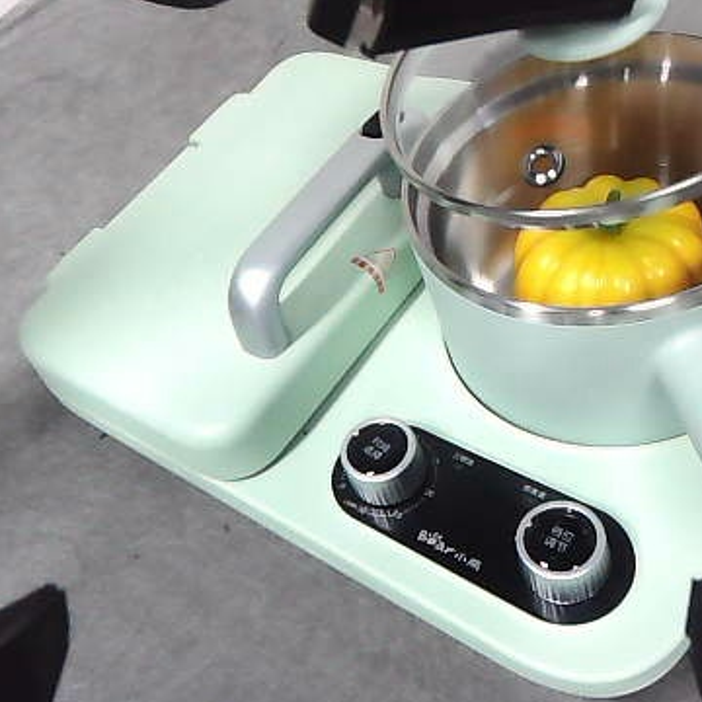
Prompt: From the camera's view, which side of the lid at x=623, y=82, left or right, is farther from the gripper?
A) right
B) left
Response: A

Prompt: If the camera wanted to lean toward the pumpkin at x=613, y=248, which way would it lean, left or right?
A) left
B) right
Response: B

Prompt: If I push the pumpkin at x=613, y=248 from its right side, will it move away from the centre or toward the centre of the photo?
A) toward the centre
B) away from the centre
Response: A

Prompt: Should an alarm that triggers when the lid at x=623, y=82 is left of the gripper in the camera view stay silent?
A) no
B) yes
Response: B

